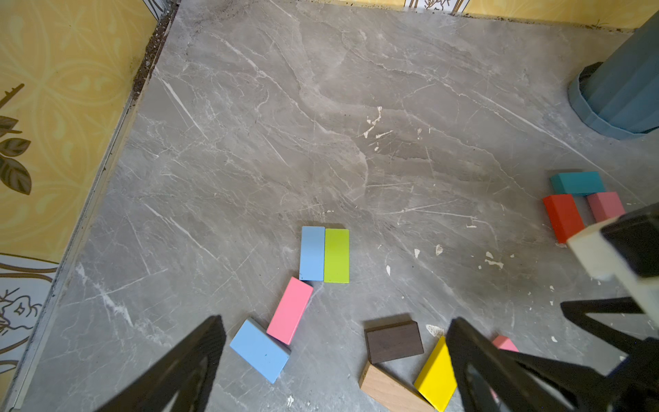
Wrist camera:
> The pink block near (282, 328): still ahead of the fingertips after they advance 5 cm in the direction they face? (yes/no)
Yes
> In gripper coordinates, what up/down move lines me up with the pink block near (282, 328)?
Down: 14.3 cm
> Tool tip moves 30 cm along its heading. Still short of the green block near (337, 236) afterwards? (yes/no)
No
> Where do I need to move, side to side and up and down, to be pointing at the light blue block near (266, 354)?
Left: 6.9 cm and down: 15.9 cm
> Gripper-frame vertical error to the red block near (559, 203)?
Down: 5.9 cm
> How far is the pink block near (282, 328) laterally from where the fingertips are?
Left: 5.3 cm
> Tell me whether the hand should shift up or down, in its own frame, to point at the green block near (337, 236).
Down
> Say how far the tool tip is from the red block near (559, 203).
38.2 cm
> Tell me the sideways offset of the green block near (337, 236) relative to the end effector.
Right: 0.8 cm
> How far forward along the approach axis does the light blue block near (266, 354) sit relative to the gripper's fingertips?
8.6 cm
